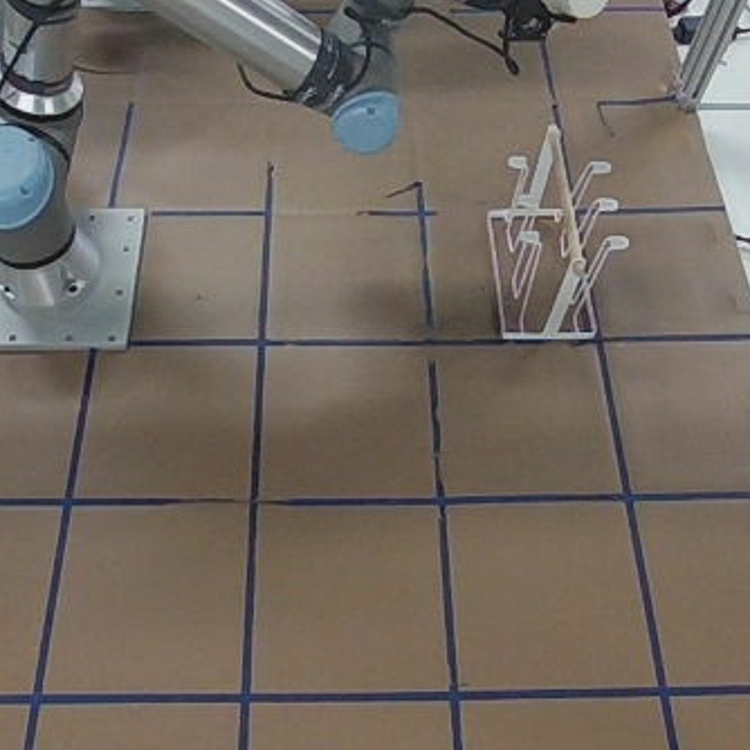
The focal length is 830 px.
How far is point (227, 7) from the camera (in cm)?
81.6
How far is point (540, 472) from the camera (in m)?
1.08
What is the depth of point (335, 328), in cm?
119.0
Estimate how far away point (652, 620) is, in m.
0.98
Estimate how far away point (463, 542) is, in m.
1.03
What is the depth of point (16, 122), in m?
1.07
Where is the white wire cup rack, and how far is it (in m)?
(540, 254), 1.081 m
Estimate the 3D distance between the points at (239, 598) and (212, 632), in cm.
5.0
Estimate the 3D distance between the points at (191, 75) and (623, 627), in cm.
112.5
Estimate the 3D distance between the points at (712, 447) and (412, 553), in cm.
42.5
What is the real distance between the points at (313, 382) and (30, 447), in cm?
38.7
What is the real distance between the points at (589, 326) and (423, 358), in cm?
24.3
